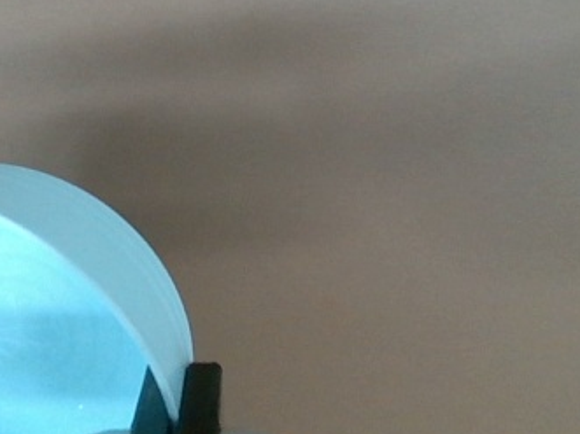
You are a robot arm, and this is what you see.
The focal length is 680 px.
### What's the distance to point (523,310) from the camera position?
0.401 metres

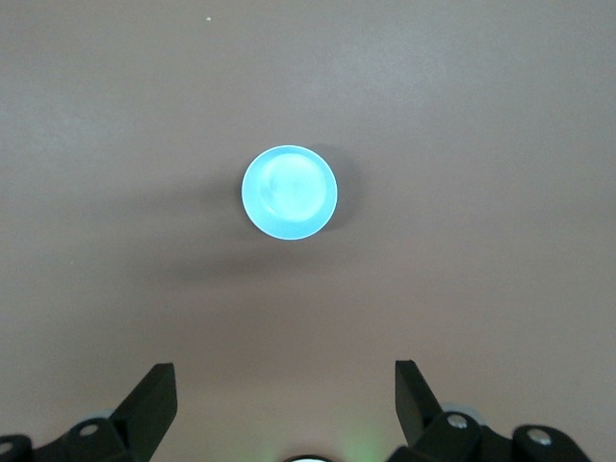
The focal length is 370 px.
### What's the distance to point (314,182) from the camera position?
0.510 metres

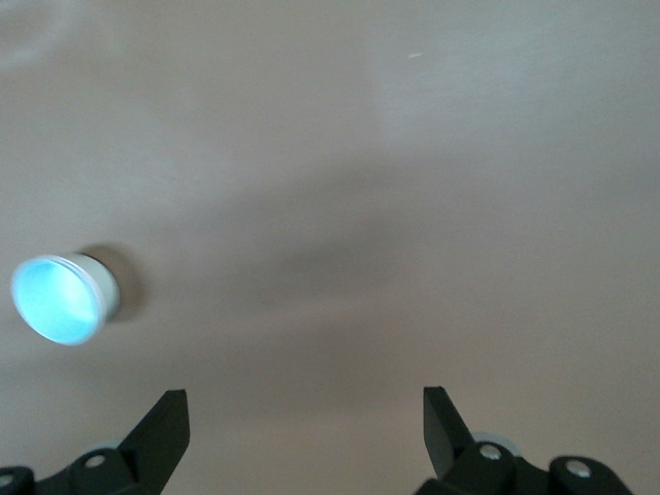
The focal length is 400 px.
### What's the distance to point (331,474) from the camera position?
0.599 metres

